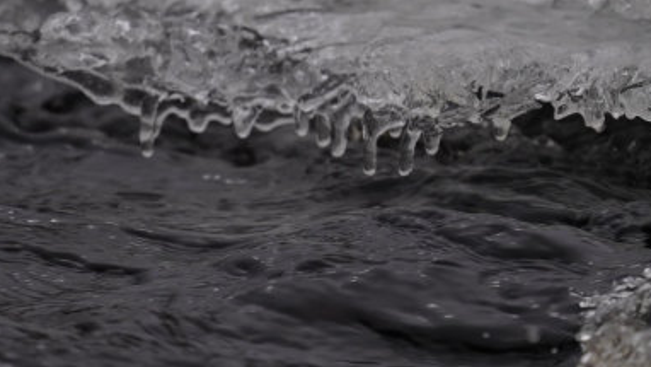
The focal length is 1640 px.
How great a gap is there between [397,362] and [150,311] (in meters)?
0.44

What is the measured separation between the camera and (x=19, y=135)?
395 centimetres

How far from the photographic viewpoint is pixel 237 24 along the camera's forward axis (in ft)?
12.6

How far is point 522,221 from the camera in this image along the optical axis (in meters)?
3.19

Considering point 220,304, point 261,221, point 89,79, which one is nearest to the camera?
point 220,304

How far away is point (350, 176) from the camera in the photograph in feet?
11.8

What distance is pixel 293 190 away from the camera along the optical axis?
11.6 feet

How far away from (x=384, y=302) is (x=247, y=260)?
0.31m

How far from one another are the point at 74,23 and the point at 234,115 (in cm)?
50

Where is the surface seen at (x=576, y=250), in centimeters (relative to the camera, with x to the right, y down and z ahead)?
(47, 12, 305)

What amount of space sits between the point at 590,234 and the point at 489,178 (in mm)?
368

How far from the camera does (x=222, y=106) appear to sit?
379cm

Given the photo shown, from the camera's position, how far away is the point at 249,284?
290 centimetres

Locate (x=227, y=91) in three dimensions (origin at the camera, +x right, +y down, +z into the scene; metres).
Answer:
(-0.22, -0.21, 3.74)

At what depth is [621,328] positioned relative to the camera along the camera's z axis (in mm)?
2633

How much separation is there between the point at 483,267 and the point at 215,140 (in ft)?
3.62

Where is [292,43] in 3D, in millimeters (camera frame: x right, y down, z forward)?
(-75, -316, 3707)

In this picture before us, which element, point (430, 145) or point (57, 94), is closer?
point (430, 145)

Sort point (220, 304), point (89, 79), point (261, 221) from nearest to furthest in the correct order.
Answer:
point (220, 304) < point (261, 221) < point (89, 79)

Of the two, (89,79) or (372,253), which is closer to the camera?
(372,253)

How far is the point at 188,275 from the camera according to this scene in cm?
297

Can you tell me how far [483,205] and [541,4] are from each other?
71 cm

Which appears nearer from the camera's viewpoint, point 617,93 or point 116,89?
point 617,93
